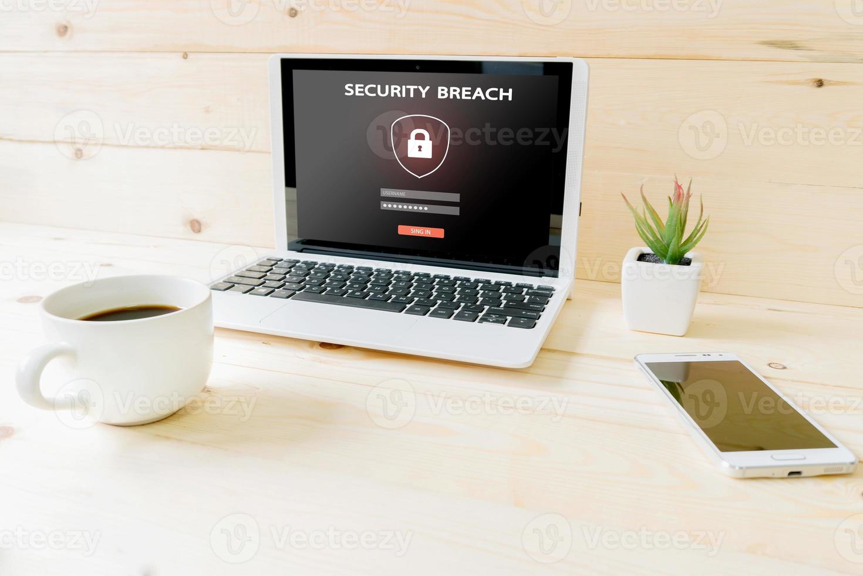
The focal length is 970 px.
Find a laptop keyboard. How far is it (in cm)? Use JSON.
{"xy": [394, 290], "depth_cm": 70.4}
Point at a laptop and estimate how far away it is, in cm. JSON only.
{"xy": [418, 204], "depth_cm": 76.3}
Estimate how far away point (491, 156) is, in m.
0.734
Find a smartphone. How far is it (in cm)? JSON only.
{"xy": [744, 418], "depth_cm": 54.4}
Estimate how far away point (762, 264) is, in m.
0.779
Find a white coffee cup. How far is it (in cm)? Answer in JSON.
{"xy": [122, 350], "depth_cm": 51.3}
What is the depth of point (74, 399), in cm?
51.7
